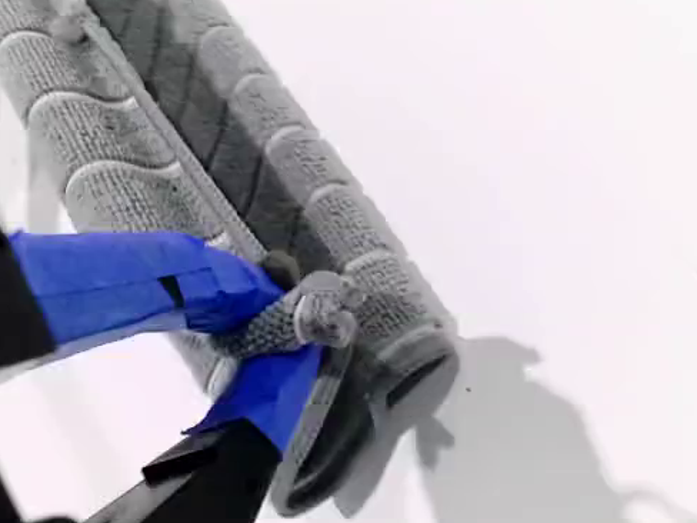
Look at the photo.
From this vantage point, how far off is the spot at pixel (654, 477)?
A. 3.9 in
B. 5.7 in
B

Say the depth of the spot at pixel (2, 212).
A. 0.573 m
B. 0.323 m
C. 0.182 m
B

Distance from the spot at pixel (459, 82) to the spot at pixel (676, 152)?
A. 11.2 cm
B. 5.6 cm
B

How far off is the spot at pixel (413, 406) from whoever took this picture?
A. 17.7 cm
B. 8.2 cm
A

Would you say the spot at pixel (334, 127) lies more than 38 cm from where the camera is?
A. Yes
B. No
B

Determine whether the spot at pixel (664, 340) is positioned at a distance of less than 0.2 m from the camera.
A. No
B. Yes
B

